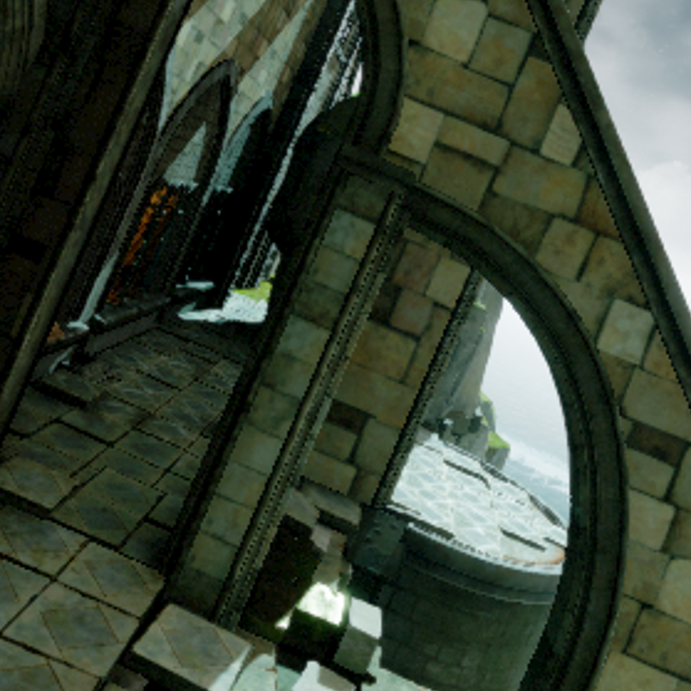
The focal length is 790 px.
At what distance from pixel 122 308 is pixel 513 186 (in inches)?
346

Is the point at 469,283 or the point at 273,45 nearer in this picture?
the point at 469,283

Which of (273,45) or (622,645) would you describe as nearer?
(622,645)

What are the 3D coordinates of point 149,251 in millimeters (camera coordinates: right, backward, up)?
(-3642, -15131, 1866)

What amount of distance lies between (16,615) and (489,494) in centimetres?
1046

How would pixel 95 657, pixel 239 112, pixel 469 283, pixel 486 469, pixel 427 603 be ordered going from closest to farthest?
pixel 95 657 < pixel 469 283 < pixel 427 603 < pixel 239 112 < pixel 486 469

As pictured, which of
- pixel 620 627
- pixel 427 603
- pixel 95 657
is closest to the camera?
pixel 95 657

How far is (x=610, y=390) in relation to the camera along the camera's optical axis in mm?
7780

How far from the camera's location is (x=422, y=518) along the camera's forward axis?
43.2ft

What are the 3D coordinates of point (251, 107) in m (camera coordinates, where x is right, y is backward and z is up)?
(-2.05, -16.94, 5.27)

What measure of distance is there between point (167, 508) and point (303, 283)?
348 cm

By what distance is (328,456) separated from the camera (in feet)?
41.1

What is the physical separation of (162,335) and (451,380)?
21.8ft

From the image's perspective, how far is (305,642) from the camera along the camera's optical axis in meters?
9.34

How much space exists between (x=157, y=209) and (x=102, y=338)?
7.73 feet

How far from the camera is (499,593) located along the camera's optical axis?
13.0 metres

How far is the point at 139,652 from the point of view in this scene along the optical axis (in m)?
7.35

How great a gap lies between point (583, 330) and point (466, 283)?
13.9 feet

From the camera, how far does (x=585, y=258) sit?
7593 mm

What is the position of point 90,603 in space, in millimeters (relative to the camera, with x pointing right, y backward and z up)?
(-2204, -7673, -2168)

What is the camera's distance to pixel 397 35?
7350 millimetres

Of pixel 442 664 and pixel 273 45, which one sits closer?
pixel 442 664

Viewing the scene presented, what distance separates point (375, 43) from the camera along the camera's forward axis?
7427 millimetres
